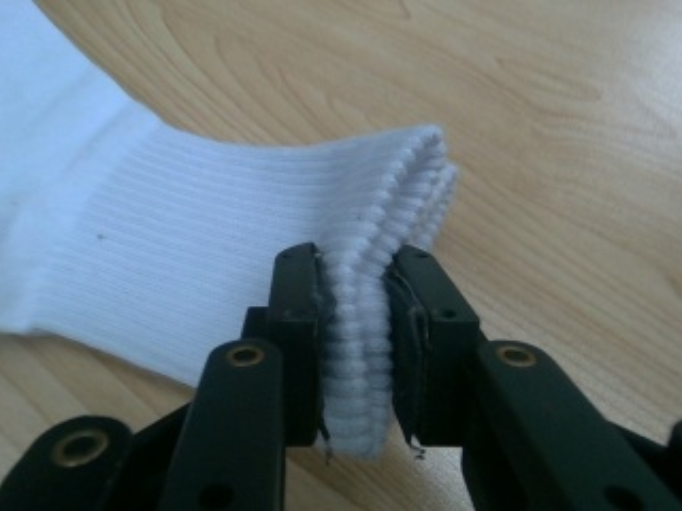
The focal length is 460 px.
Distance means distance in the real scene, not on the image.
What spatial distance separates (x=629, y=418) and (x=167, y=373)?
0.113m

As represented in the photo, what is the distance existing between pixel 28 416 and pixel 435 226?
12.4 cm

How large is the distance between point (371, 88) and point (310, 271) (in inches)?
4.03

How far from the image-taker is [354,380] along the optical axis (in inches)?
3.29

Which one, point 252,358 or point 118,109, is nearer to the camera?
point 252,358

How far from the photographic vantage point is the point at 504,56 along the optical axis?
17.2 cm

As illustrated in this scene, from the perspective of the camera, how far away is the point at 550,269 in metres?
0.137

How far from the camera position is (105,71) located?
171mm

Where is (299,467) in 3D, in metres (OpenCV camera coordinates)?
(-0.011, 0.053, 0.115)

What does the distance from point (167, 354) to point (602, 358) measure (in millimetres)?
111

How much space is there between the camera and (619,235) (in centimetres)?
14.2

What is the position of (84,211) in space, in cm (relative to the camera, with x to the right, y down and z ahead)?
(-6.9, -1.2, 12.0)

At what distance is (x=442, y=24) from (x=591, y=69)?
56 millimetres

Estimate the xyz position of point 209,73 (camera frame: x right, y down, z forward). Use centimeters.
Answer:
(-4.9, -6.8, 17.0)

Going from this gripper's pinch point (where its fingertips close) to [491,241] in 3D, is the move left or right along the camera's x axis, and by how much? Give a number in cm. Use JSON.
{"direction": "right", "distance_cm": 4.3}

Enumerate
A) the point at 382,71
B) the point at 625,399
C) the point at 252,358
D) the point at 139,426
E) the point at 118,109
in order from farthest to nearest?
the point at 382,71, the point at 118,109, the point at 625,399, the point at 139,426, the point at 252,358

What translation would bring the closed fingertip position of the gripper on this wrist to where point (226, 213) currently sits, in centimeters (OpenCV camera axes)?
(-3.2, -1.8, 1.1)

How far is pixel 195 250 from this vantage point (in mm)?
115

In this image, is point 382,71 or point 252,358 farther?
point 382,71

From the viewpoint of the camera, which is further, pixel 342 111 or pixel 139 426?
pixel 342 111

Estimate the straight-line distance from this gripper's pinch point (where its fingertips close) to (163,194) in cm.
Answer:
5.8

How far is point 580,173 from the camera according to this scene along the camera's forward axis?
15.1 centimetres

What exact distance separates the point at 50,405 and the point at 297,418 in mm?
88

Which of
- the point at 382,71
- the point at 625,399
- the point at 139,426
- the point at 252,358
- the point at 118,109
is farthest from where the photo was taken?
the point at 382,71

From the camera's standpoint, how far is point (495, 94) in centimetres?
16.5

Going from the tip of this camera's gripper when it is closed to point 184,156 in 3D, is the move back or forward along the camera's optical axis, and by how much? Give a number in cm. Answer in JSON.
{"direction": "forward", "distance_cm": 2.2}

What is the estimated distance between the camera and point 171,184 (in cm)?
12.8
